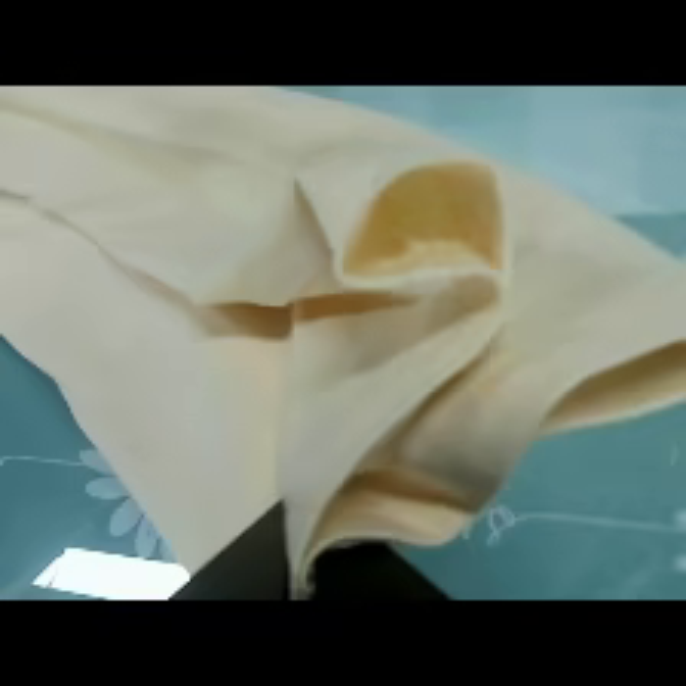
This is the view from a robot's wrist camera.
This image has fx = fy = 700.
Q1. which is deeper the surface at (x=246, y=561) or the surface at (x=561, y=549)
A1. The surface at (x=561, y=549).

Q2. Is the surface at (x=516, y=509) at less than 10 cm from the camera?
A2. No.

Q3. What depth does the camera see the surface at (x=675, y=436) at, in centimetres?
A3. 30.0 cm.

Q4. How far away from the viewer does the surface at (x=240, y=549) sit, in centimetres?
A4. 15.5 cm.

Q5. The surface at (x=663, y=522) — depth, in centimetres?
A5. 31.1 cm.

Q6. Judging from the image, how far is the surface at (x=675, y=436) from the surface at (x=246, y=561), in centimetres?
A6. 23.0 cm.

